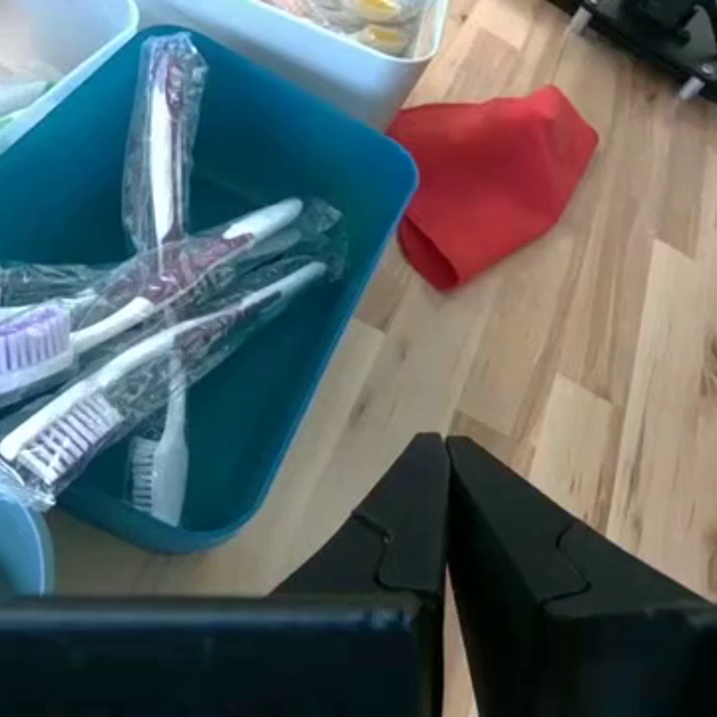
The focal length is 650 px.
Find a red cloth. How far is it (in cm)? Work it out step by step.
Position in the image: (502, 150)
Endpoints: (485, 104), (509, 254)
Size in the image = √((509 - 485)² + (254 - 104)²) = 152 px
Actual size ≈ 9.0 cm
Distance from the camera = focal length · actual size / size in the image = 650 · 9.0 / 152 = 38.5 cm
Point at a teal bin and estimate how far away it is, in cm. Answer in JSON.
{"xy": [281, 146], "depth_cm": 29.3}
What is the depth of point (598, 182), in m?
0.433
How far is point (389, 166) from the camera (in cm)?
28.2
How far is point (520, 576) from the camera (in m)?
0.064
